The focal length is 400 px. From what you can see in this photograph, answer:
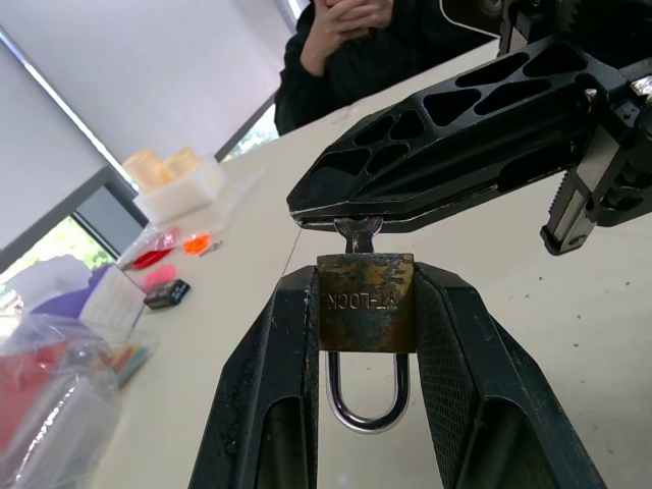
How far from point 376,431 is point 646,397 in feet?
0.42

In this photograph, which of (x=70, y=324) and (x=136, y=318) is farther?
(x=136, y=318)

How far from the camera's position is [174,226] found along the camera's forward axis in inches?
23.72

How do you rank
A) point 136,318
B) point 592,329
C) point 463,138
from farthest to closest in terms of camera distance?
point 136,318 > point 592,329 > point 463,138

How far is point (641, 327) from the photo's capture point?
181 millimetres

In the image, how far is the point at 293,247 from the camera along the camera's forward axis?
399mm

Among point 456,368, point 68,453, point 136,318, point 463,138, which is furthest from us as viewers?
point 136,318

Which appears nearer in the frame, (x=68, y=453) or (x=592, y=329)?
(x=592, y=329)

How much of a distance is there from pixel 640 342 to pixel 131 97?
1.04 m

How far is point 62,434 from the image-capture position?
26.8 cm

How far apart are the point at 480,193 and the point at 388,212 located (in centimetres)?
2.3

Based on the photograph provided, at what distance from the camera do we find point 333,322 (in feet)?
0.31

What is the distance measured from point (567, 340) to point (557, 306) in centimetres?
2.2

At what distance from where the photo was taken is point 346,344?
0.10 metres

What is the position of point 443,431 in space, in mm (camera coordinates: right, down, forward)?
(21, 33, 71)

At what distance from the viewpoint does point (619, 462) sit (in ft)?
0.48

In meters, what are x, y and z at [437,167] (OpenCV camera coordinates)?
(0.025, -0.018, 0.089)

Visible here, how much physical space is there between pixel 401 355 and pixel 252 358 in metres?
0.05

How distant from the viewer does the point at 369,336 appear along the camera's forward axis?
9.4cm

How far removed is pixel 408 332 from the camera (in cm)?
9.3

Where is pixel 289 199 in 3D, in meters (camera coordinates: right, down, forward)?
(-0.009, -0.012, 0.105)

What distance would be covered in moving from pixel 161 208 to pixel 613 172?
0.63 meters

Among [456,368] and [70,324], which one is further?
[70,324]
